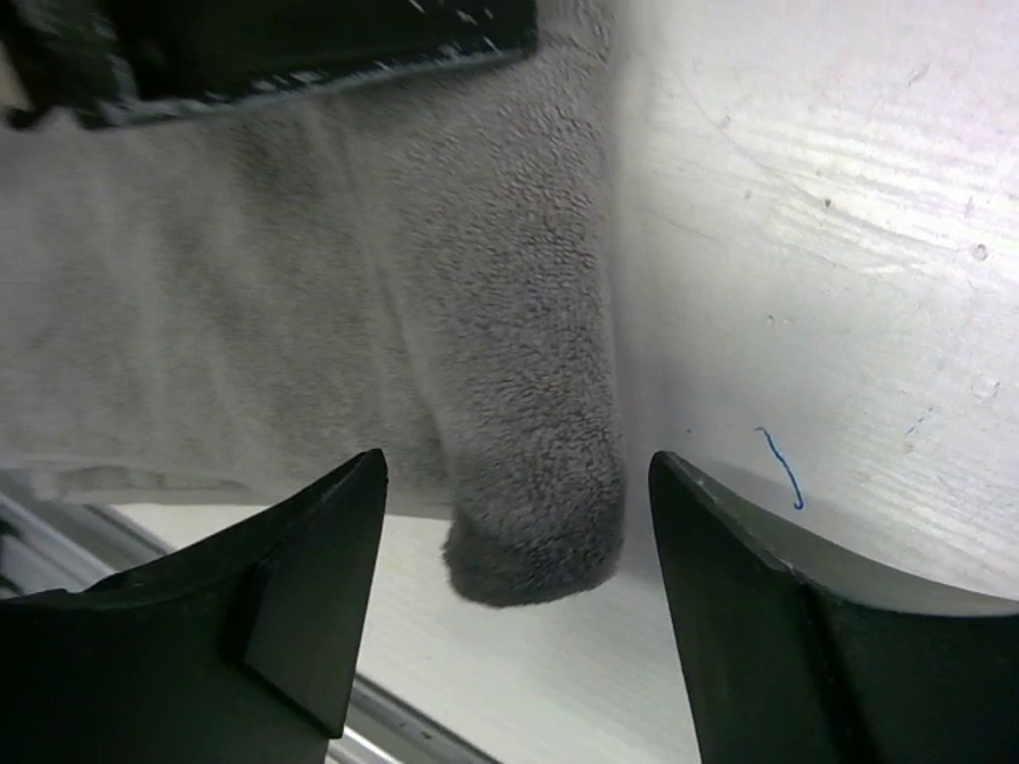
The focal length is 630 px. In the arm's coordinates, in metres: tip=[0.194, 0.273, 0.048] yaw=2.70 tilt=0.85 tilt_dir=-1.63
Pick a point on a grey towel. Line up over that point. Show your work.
Grey towel: pixel (252, 298)
Where the gripper would land: (516, 467)
Gap right in the picture ≈ -0.095 m
Gap up in the picture ≈ 0.042 m
Picture right, in the arm's axes = (cos(yaw), sin(yaw)) = (cos(2.70), sin(2.70)) = (-0.904, 0.427)
Picture up, in the arm's axes = (-sin(yaw), cos(yaw)) = (-0.427, -0.904)
Move = gap right × picture right + gap up × picture up = -0.095 × (-0.904, 0.427) + 0.042 × (-0.427, -0.904) = (0.068, -0.079) m
Goal = tip + move = (0.194, 0.273) + (0.068, -0.079) = (0.262, 0.194) m
Length of the move = √(0.068² + (-0.079)²) = 0.104 m
Already lined up (within 0.02 m)? 0.104 ≥ 0.02, so no
